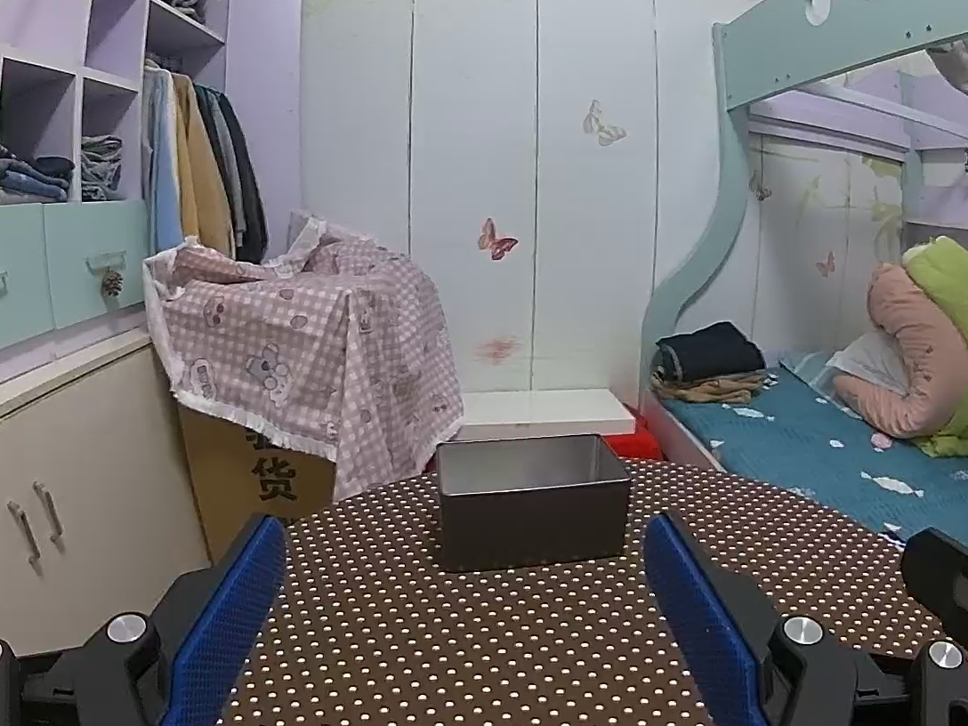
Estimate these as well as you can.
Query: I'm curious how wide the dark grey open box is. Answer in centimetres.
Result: 14.2
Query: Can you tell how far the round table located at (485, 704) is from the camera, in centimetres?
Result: 27.1
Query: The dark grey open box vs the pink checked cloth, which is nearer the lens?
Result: dark grey open box
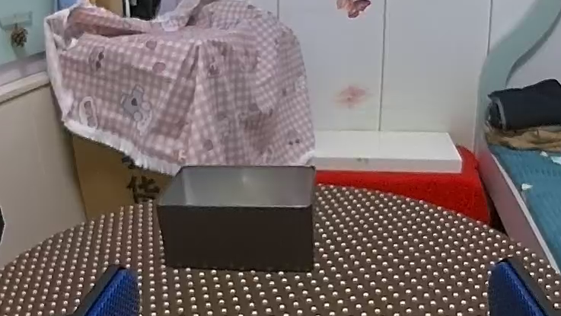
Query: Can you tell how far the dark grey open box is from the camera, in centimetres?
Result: 41.0
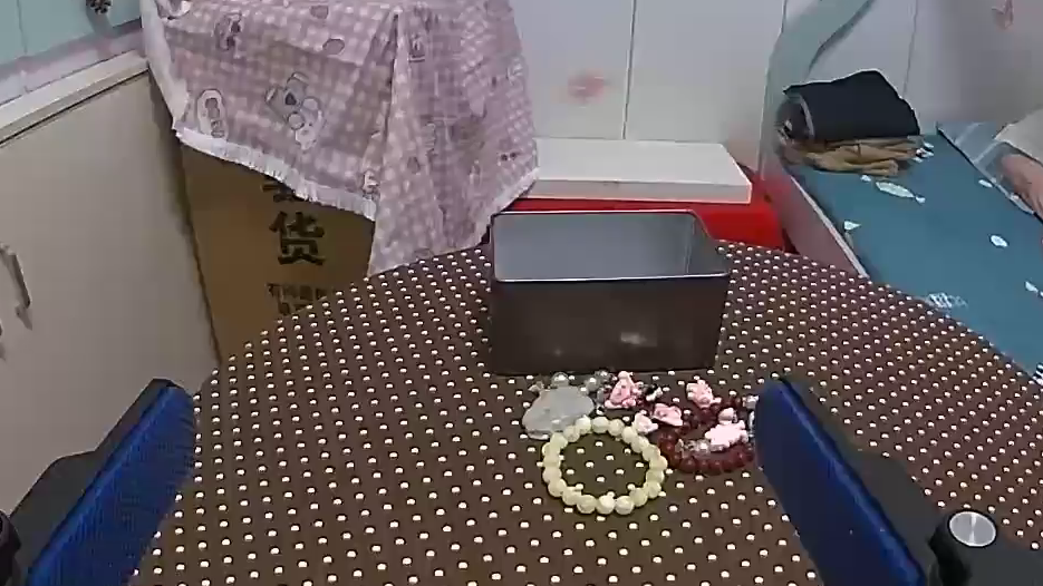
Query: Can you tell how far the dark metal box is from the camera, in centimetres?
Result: 39.5
